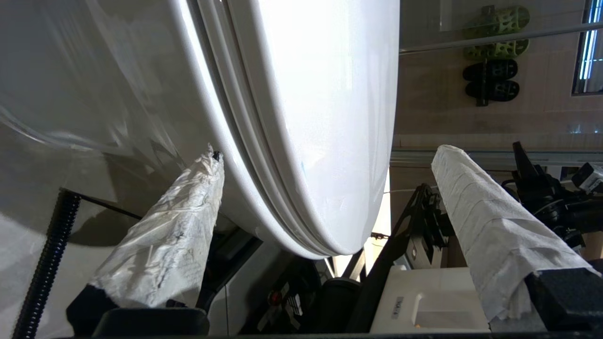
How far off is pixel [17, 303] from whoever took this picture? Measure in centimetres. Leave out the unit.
44.2
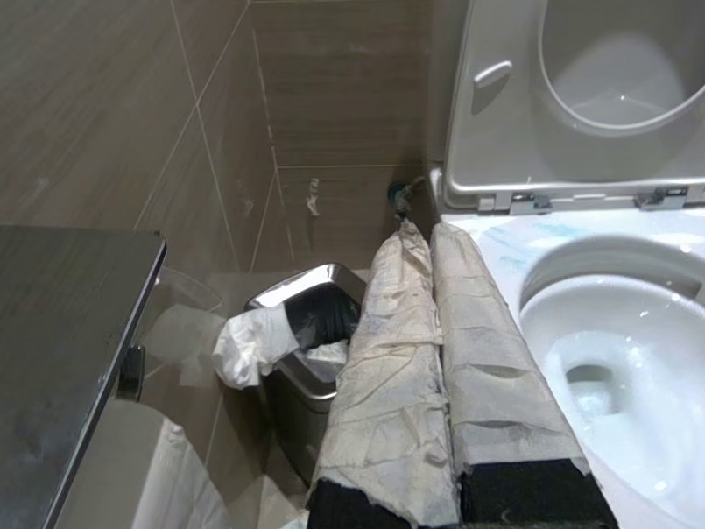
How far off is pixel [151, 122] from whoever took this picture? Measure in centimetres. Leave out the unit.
51.5
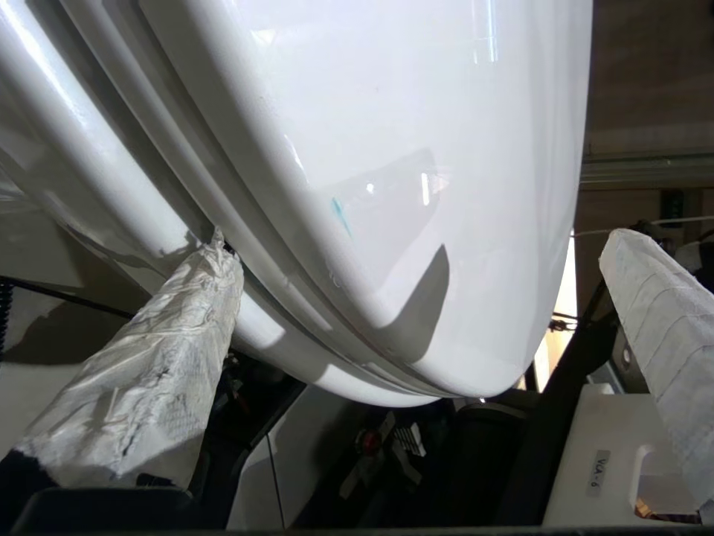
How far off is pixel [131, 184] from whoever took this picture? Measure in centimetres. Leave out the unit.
11.3
